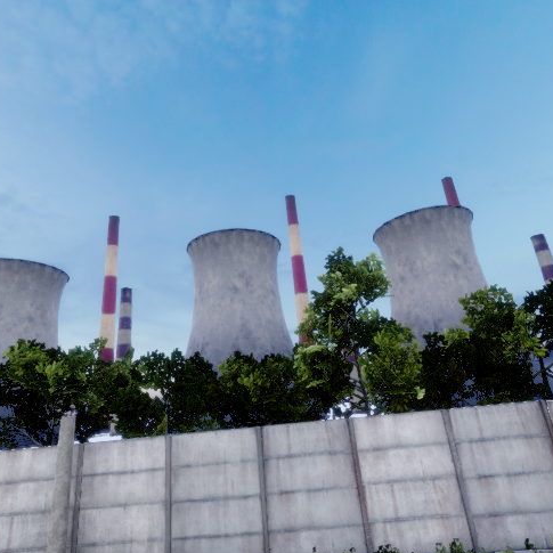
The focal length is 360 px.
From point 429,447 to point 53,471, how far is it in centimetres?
1180

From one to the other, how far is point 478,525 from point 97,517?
11.1 meters

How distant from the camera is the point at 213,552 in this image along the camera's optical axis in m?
10.6

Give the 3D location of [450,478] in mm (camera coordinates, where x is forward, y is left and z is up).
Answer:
(10742, -5123, -5965)

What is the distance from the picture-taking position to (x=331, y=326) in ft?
49.7

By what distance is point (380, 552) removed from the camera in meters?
10.3

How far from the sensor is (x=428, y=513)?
413 inches

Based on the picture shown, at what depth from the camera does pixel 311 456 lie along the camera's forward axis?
37.0 feet

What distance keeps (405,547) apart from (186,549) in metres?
6.25

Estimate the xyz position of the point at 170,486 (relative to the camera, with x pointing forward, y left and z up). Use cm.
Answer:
(1119, 324, -647)

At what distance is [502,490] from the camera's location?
10487 millimetres

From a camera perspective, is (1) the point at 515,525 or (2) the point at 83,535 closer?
(1) the point at 515,525

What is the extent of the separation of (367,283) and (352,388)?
4318 millimetres

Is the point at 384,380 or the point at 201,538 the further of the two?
the point at 384,380

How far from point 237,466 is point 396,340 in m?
7.31

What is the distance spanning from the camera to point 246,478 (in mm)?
11110

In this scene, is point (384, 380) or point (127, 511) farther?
point (384, 380)

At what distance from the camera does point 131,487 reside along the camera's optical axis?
1129 cm

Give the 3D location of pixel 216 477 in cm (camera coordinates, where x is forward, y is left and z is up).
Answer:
(1119, 185, -618)

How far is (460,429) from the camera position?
36.3 ft

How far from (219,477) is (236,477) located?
1.73 feet
